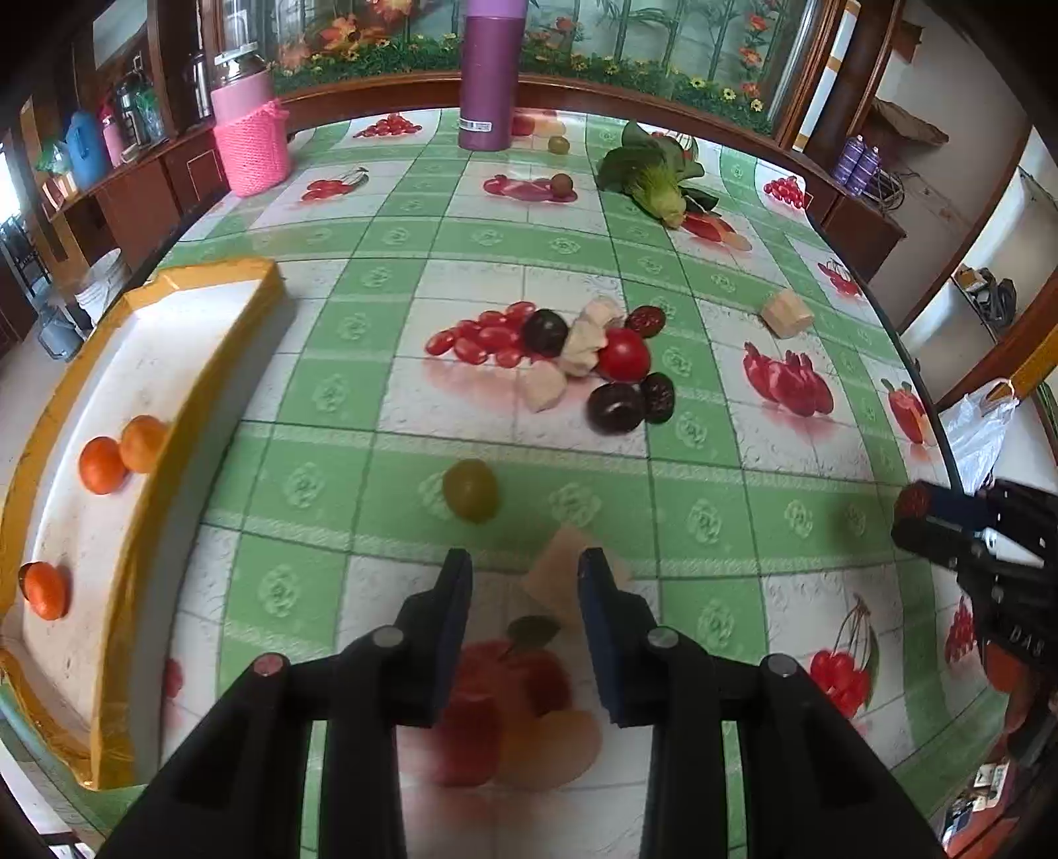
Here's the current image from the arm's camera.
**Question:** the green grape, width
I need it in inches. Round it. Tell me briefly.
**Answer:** That'd be about 1 inch.

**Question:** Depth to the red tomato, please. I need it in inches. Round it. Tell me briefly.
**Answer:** 8 inches, roughly.

